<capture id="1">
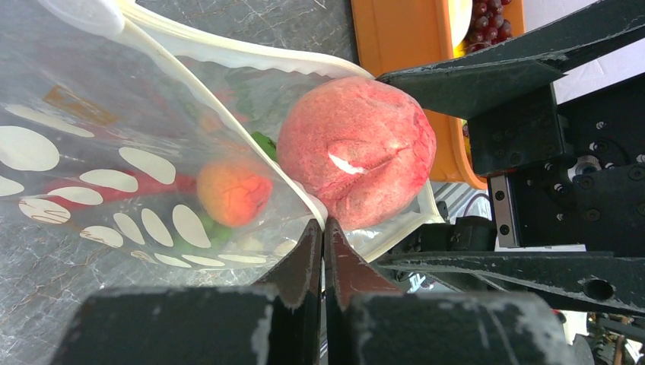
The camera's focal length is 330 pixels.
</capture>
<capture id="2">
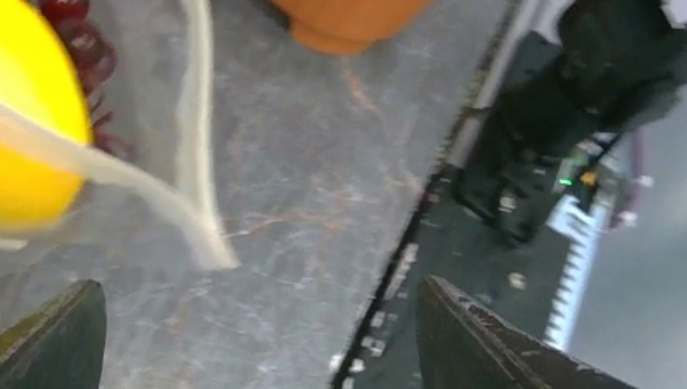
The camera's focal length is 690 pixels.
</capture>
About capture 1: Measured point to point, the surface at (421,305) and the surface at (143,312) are 2.7 cm apart.
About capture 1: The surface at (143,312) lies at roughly 3.2 cm from the camera.
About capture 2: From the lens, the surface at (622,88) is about 44.3 cm away.
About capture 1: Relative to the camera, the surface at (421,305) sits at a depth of 3.2 cm.
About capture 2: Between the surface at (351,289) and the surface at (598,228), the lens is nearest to the surface at (351,289).
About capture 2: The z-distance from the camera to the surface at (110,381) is 33.4 cm.
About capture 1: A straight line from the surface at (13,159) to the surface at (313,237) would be 26.4 cm long.
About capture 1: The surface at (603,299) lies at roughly 12.0 cm from the camera.
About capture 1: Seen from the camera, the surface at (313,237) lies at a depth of 11.6 cm.
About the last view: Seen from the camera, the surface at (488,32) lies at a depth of 58.6 cm.
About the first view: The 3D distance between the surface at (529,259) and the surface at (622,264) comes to 3.0 cm.
